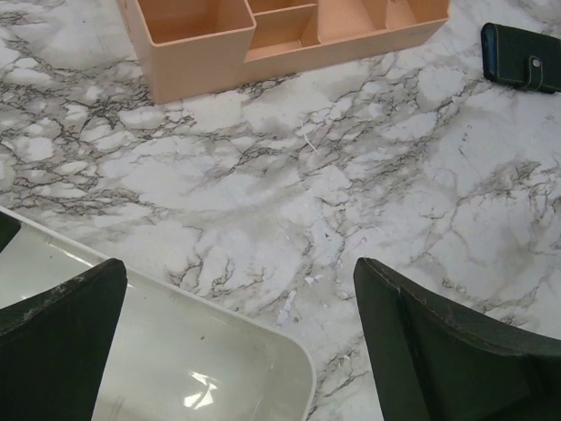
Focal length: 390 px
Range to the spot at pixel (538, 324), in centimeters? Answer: Around 42.5 cm.
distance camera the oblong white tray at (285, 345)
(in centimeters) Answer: Around 29.7 cm.
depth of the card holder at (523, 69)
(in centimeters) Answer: Around 48.2 cm.
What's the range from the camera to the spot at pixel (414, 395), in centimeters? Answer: Around 9.7 cm.
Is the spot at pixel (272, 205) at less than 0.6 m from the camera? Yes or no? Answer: Yes.
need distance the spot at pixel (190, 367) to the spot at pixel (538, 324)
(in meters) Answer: Around 0.363 m.
